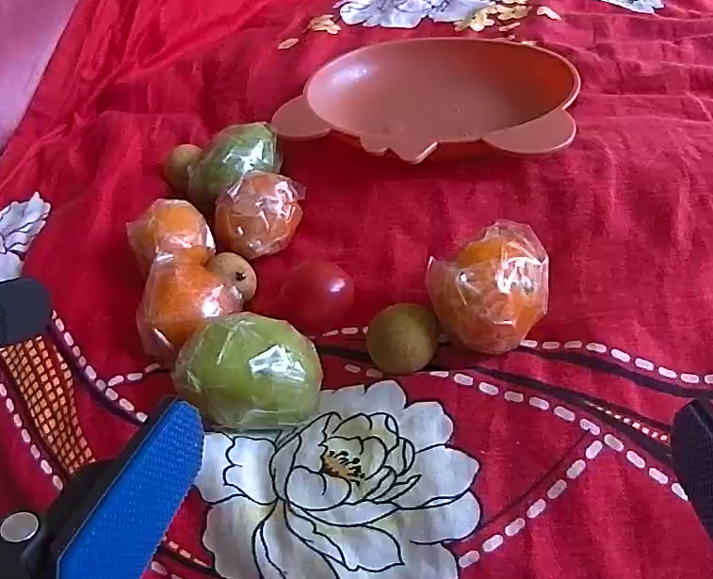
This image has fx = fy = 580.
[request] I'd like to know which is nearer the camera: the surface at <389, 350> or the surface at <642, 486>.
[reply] Looks like the surface at <642, 486>.
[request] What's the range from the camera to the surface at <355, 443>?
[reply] Roughly 188 millimetres.
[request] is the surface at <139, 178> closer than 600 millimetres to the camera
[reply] Yep.
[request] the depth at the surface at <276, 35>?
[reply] 434 millimetres.
